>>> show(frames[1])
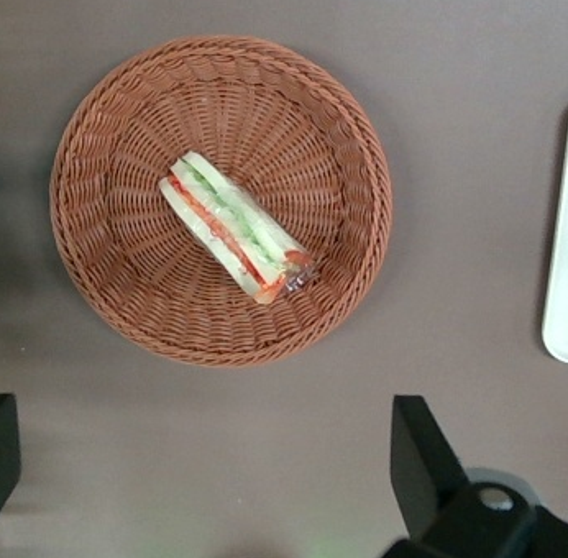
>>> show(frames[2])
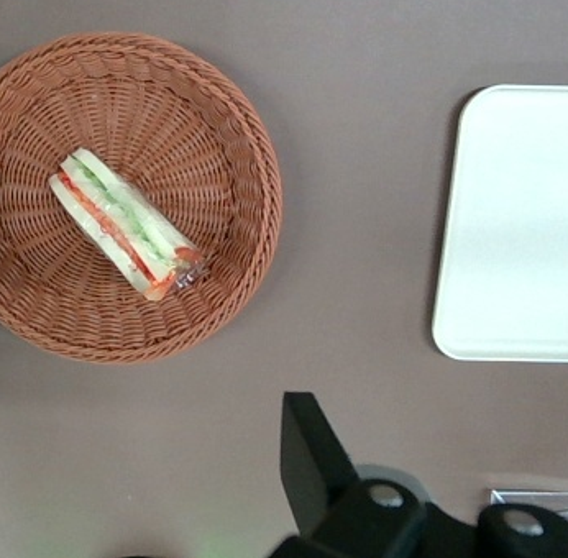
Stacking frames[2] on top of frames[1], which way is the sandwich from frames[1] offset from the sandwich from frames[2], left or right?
Right
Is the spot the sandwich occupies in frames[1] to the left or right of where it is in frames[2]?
Right
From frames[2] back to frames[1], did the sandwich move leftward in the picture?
No
